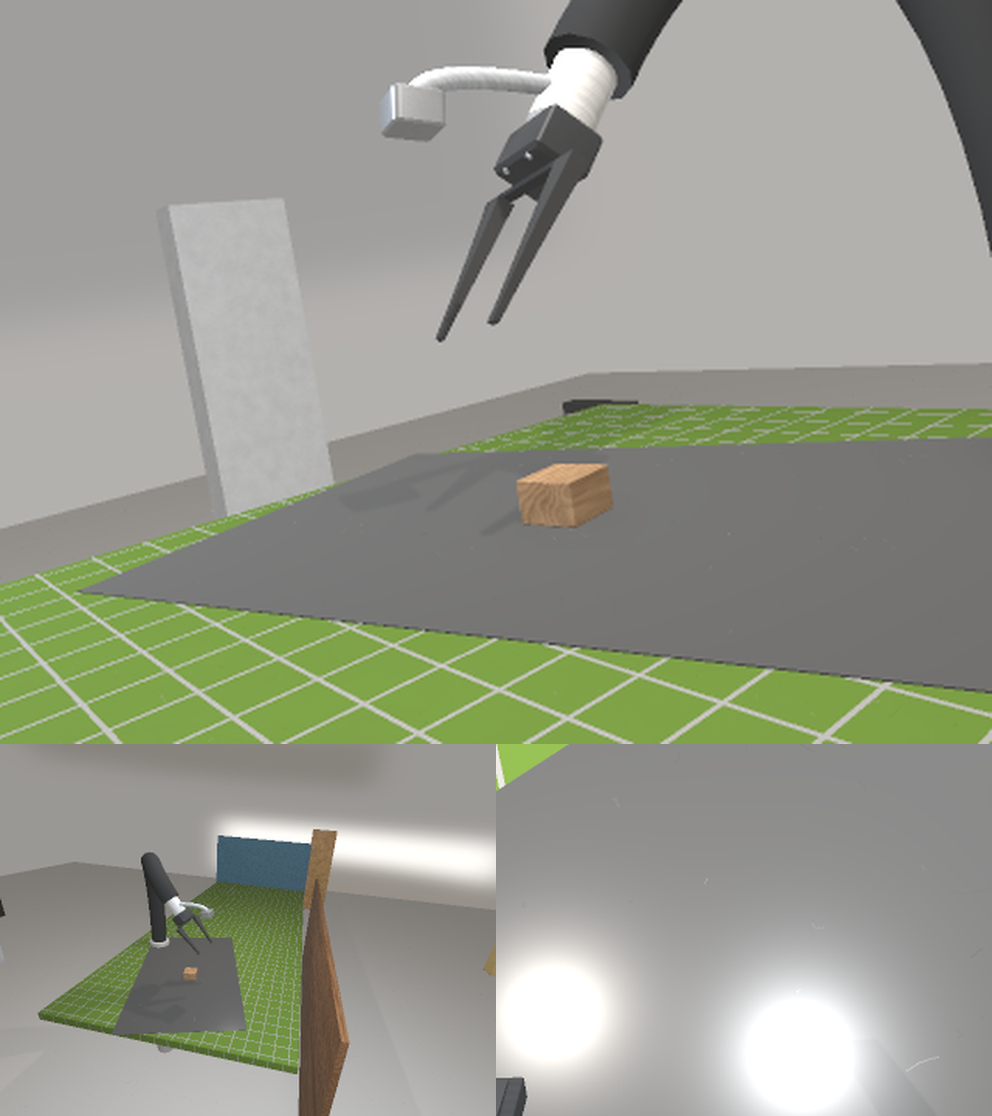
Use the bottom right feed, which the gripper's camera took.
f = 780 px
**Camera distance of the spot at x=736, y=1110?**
I'd say 10.2 in.

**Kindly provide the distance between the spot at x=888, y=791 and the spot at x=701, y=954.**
Roughly 3.4 in.

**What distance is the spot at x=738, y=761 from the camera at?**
Looks like 10.7 in.

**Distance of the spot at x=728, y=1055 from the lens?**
I'd say 10.3 in.

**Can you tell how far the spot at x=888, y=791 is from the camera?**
I'd say 10.5 in.

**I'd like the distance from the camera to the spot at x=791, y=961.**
Approximately 10.4 in.

